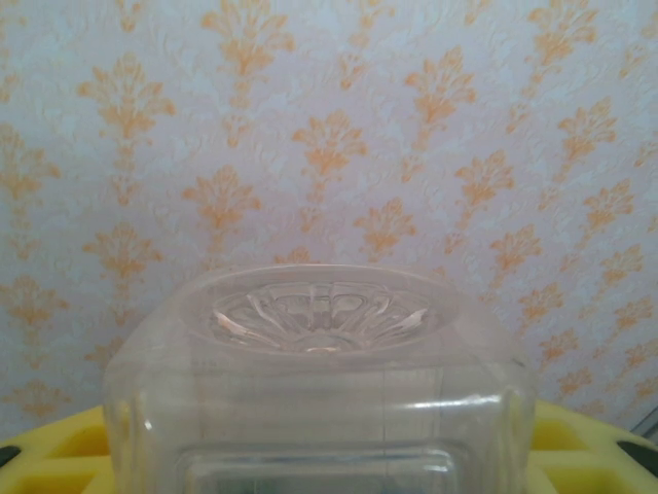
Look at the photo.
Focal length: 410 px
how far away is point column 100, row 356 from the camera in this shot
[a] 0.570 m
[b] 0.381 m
[b]
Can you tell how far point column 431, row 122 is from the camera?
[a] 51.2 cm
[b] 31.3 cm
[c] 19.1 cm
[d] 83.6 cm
[b]
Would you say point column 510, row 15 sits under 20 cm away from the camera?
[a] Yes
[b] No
[b]
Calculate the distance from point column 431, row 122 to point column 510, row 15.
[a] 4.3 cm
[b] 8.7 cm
[b]
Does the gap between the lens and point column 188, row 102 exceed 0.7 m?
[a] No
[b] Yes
[a]
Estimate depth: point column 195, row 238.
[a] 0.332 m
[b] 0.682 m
[a]
